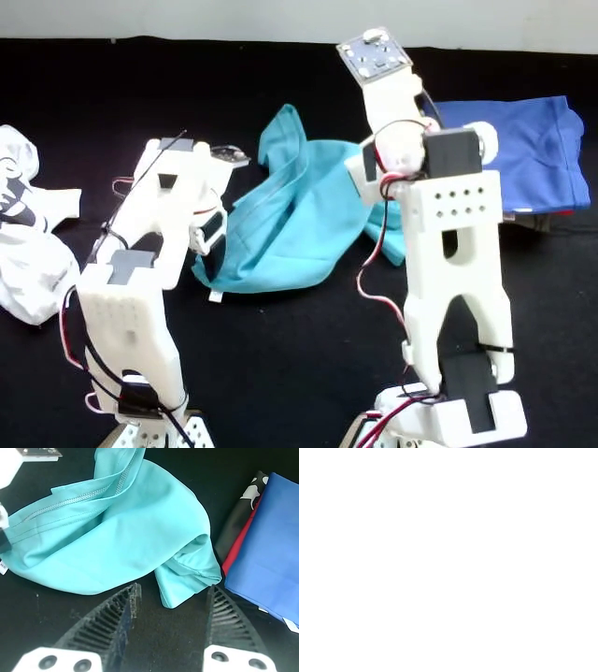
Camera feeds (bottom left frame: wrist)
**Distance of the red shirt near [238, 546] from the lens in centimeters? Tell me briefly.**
26.6 centimeters or so.

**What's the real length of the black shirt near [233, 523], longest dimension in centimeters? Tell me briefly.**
Looks like 12.9 centimeters.

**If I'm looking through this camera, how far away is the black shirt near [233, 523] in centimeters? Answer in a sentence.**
I'd say 28.3 centimeters.

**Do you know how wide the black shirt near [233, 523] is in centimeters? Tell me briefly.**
Approximately 2.3 centimeters.

